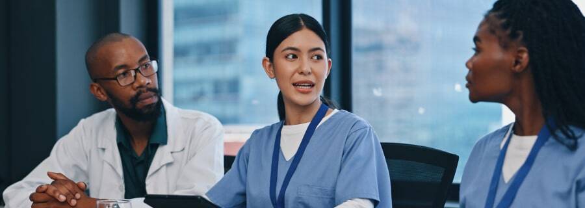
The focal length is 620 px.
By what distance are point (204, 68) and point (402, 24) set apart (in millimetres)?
1285

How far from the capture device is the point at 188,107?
3740 millimetres

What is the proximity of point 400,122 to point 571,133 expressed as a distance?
1.67m

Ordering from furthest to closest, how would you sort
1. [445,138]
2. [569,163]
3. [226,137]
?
[226,137] > [445,138] > [569,163]

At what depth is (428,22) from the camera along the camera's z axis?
2812 mm

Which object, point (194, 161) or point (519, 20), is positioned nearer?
point (519, 20)

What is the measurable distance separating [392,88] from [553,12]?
1.64 metres

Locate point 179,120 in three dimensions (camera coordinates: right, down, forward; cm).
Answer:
(-44, 6, 241)

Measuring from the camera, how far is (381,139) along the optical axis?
2.94 metres

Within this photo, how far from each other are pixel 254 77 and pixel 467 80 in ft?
6.97

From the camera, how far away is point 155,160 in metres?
2.29

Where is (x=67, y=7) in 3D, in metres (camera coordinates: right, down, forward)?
(-1.23, -0.53, 3.38)

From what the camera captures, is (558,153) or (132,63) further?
(132,63)

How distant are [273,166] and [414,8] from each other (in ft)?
4.64

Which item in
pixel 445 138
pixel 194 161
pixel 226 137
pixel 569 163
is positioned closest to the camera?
pixel 569 163

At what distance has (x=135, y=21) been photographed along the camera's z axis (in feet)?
12.0

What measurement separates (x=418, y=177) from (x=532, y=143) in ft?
1.60

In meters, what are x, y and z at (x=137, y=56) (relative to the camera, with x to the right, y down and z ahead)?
(-0.59, -0.18, 2.35)

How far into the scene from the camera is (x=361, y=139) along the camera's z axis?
1686 mm

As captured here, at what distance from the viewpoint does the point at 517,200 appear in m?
1.24

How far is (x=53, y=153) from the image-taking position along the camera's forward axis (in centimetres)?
246

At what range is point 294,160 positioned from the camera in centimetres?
171

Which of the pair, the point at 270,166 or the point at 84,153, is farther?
the point at 84,153
